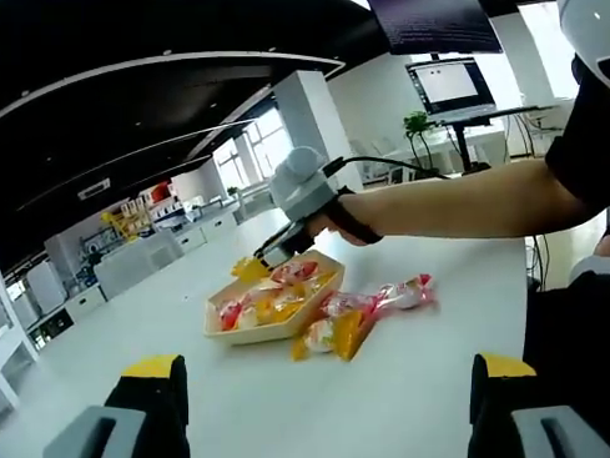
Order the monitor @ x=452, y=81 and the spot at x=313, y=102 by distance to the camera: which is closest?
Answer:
The monitor @ x=452, y=81.
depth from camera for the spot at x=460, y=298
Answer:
Approximately 22.2 centimeters.
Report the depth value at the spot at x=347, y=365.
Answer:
Approximately 21.0 centimeters.
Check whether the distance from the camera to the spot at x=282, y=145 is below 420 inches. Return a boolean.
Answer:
True
